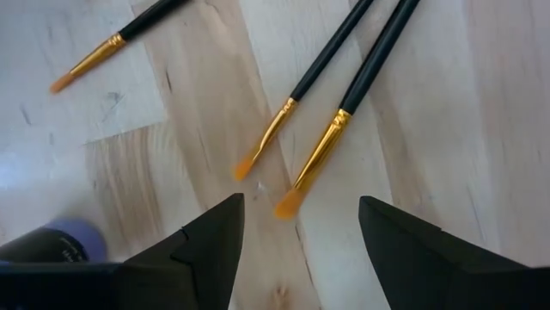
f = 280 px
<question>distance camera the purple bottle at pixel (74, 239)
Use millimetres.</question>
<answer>113 mm</answer>
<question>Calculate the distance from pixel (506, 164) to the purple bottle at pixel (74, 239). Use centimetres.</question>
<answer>19.3 cm</answer>
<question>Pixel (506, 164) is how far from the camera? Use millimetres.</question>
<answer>128 mm</answer>
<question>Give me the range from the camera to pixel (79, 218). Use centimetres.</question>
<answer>12.7 cm</answer>
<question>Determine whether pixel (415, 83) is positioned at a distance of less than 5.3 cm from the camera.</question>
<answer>no</answer>
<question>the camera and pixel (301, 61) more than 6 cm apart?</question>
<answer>yes</answer>
